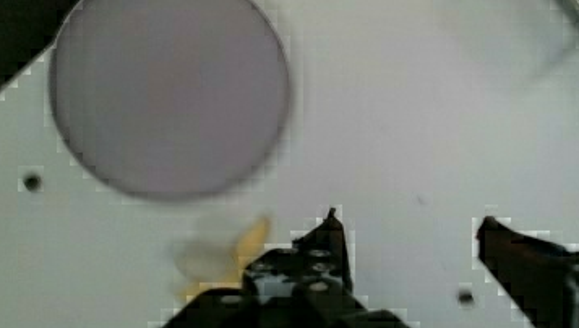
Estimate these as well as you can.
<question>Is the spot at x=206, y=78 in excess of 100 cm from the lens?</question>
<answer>No.</answer>
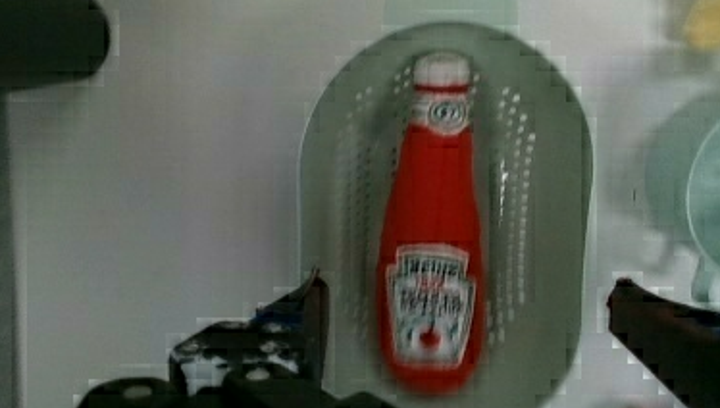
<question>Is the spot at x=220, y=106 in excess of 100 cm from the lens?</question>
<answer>No.</answer>
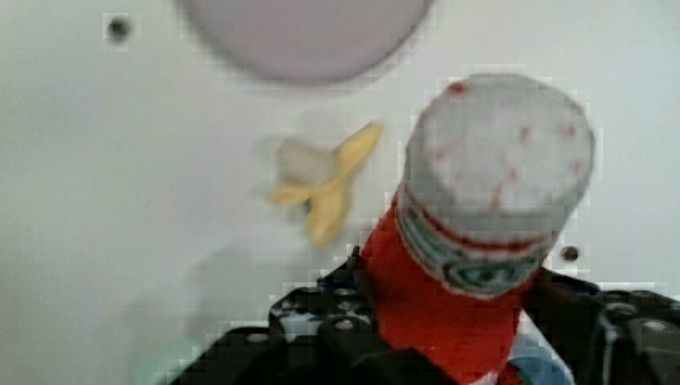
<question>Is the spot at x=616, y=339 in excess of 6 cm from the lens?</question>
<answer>Yes.</answer>
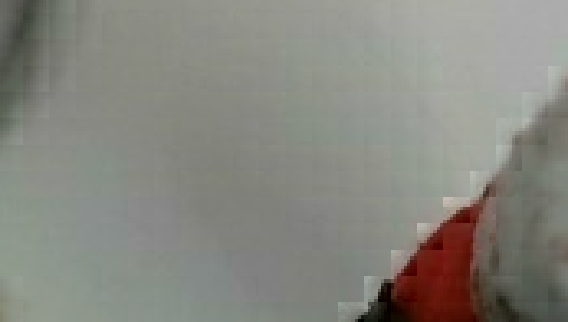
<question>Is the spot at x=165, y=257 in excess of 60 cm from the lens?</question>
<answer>No.</answer>
